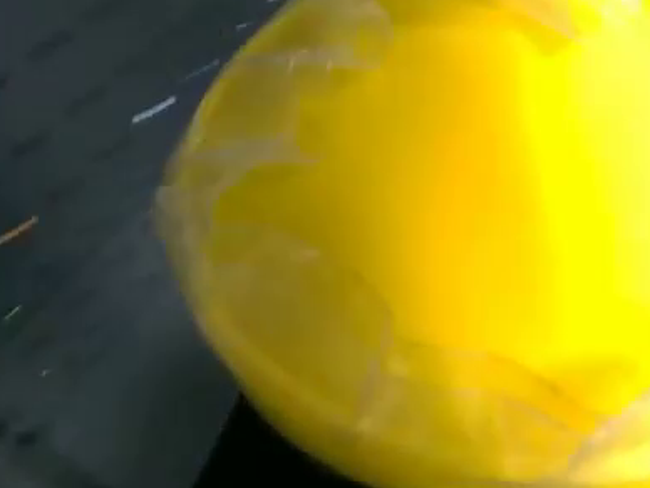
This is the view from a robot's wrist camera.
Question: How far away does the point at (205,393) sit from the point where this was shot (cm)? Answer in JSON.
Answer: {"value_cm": 27.2}

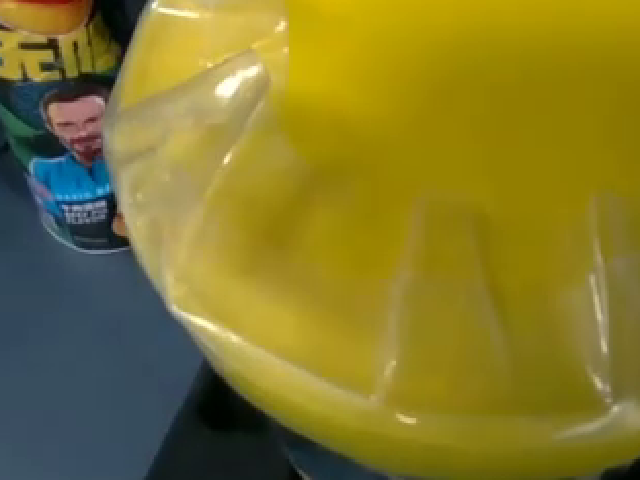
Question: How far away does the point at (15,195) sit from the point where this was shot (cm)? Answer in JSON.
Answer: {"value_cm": 34.9}

